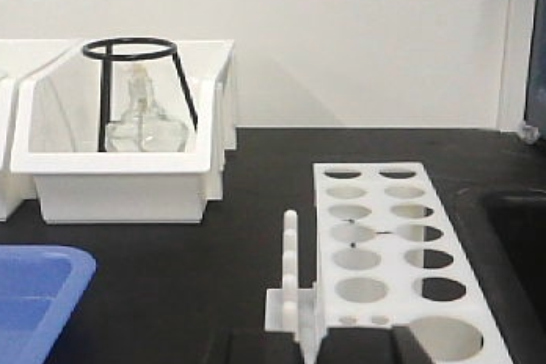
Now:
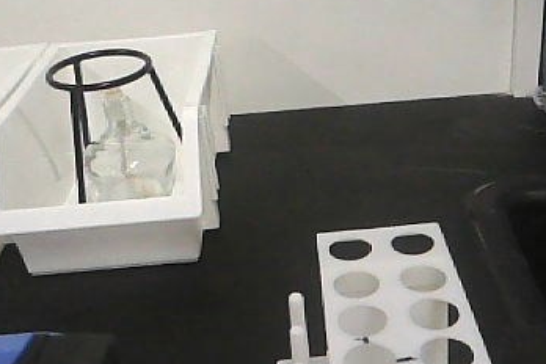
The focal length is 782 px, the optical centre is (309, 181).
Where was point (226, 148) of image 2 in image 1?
[233, 146]
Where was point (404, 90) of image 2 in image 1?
[400, 119]
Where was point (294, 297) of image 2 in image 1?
[288, 214]
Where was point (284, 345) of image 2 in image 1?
[274, 283]
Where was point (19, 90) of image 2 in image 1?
[55, 63]
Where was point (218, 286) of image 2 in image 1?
[217, 240]
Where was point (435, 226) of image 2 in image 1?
[419, 165]
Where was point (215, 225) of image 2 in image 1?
[219, 197]
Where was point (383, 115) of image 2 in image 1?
[379, 137]
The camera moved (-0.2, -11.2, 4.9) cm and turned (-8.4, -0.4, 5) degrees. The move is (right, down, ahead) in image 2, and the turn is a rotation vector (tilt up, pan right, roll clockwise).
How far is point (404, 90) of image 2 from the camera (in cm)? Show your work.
Same point in image 1: (400, 119)
Lens distortion: small
With the camera's turn undone = (400, 119) rotated by (8.4, 0.4, -5) degrees = (397, -7)
Disparity in y = -7 - 90 = -97 px
Pixels from centre = -7 - 181 = -188 px
Depth = (focal length × move down - pixels from centre × move ahead) / disparity = (782 × (-11.2) - (-188) × 4.9) / (-97) = (-8758.4 - (-921.2)) / (-97) = -7837.2 / (-97) = 80.8 cm
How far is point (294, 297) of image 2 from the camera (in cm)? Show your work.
Same point in image 1: (288, 214)
Lens distortion: small
With the camera's turn undone = (288, 214) rotated by (8.4, 0.4, -5) degrees = (291, 101)
Disparity in y = 101 - 297 = -196 px
Pixels from centre = 101 - 181 = -80 px
Depth = (focal length × move down - pixels from centre × move ahead) / disparity = (782 × (-11.2) - (-80) × 4.9) / (-196) = (-8758.4 - (-392)) / (-196) = -8366.4 / (-196) = 42.7 cm
